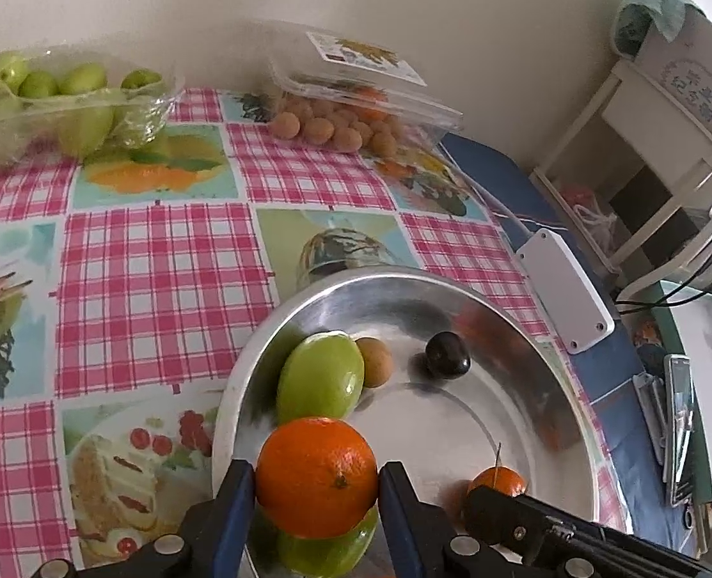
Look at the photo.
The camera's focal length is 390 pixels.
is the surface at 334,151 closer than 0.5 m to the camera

yes

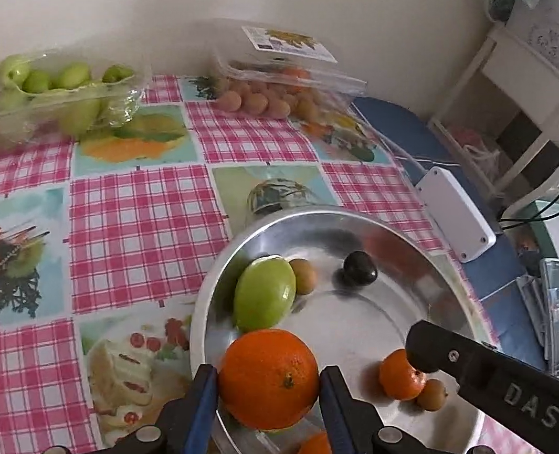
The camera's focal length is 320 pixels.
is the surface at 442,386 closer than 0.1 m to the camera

no

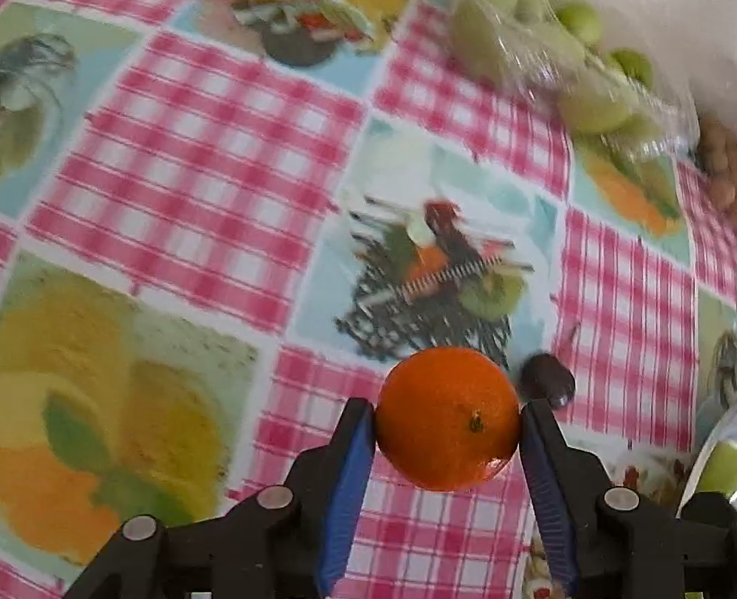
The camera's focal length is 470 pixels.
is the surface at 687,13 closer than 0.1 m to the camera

no

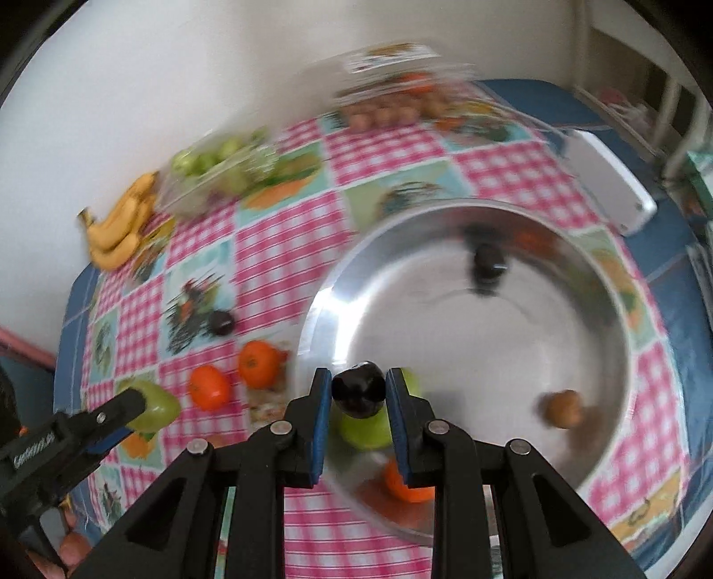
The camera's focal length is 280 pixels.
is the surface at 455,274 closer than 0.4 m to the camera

yes

